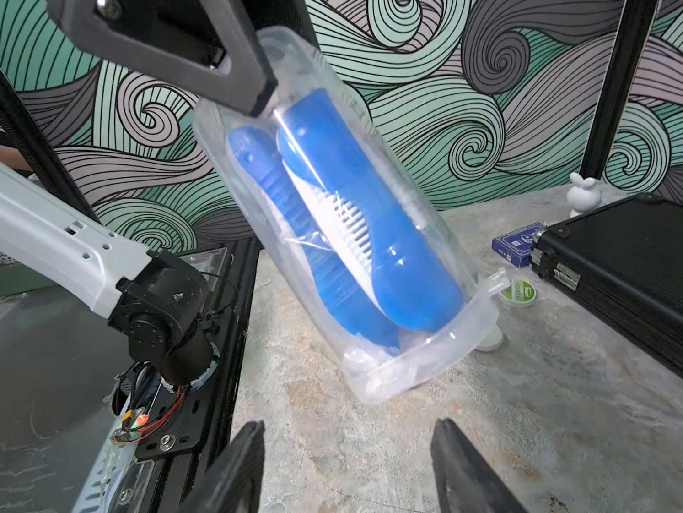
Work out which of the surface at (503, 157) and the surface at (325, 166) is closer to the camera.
The surface at (325, 166) is nearer.
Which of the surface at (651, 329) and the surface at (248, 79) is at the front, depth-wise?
The surface at (248, 79) is closer.
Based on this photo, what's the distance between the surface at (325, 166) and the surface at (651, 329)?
39.8cm or so.
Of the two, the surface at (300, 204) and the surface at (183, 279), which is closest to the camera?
That would be the surface at (300, 204).
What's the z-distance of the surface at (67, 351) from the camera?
Estimated at 47.6cm.
